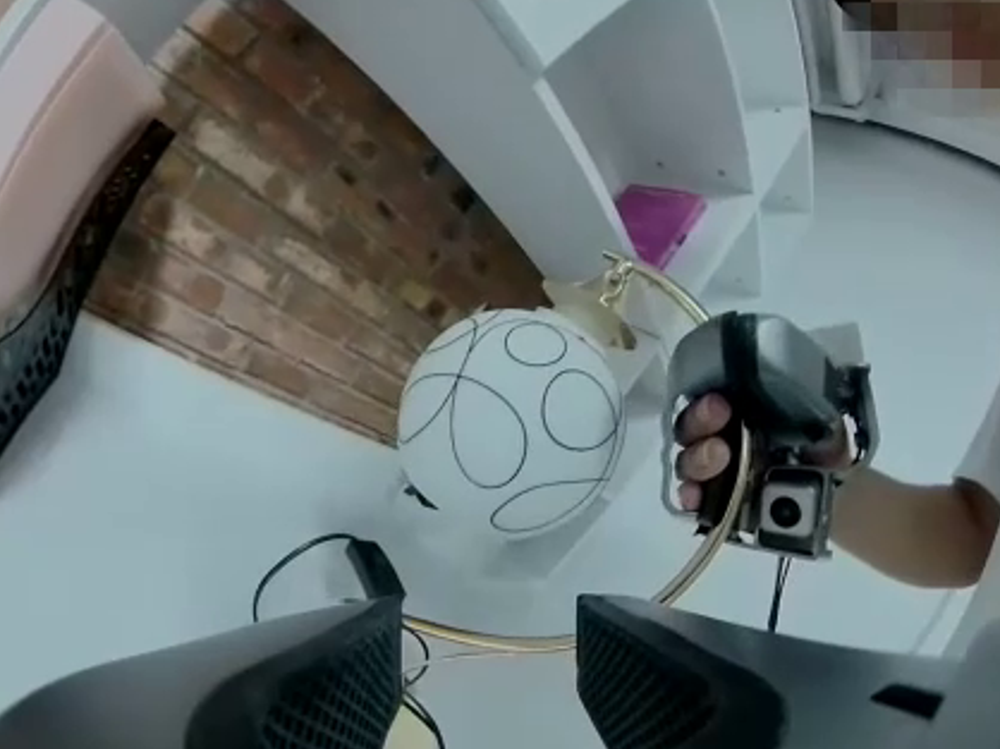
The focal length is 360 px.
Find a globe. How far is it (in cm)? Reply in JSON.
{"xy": [513, 422], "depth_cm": 16.4}
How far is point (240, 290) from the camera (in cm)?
44.2
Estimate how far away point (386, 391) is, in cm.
67.6
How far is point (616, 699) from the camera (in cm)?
7.3
